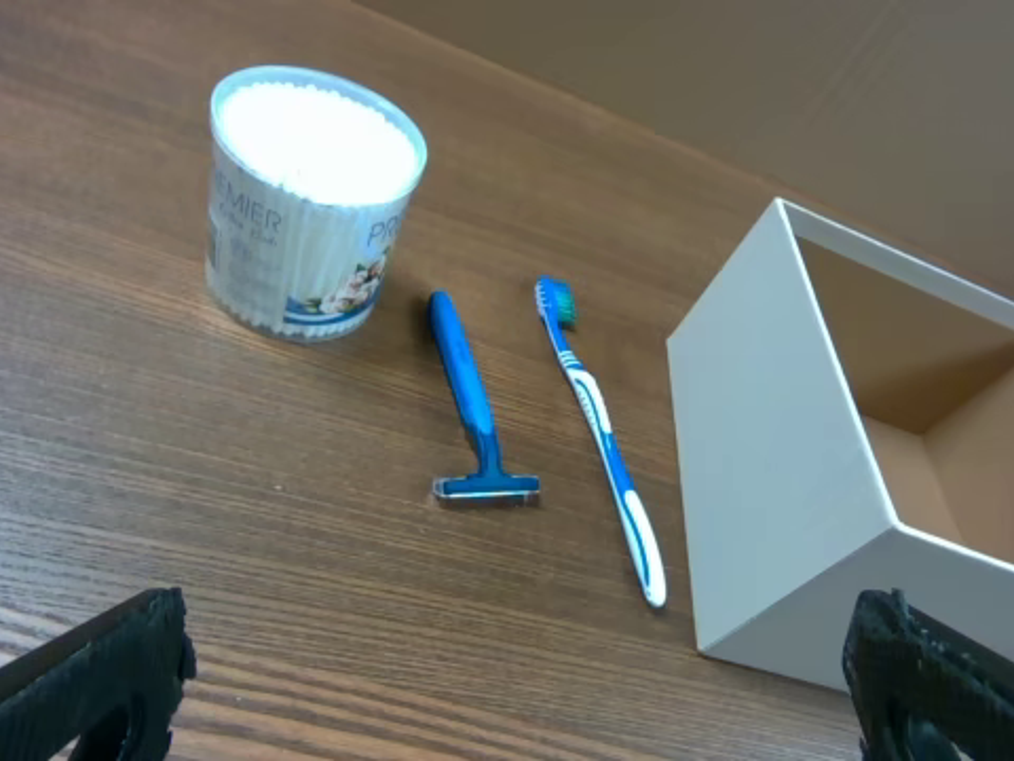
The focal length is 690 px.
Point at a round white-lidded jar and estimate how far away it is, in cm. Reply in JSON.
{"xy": [311, 201], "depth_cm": 23.7}
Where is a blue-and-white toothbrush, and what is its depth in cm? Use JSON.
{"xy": [601, 438], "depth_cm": 31.3}
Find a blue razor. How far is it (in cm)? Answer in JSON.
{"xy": [470, 402], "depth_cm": 28.9}
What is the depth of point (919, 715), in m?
0.08
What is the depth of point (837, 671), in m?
0.26
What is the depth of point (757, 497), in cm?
26.0
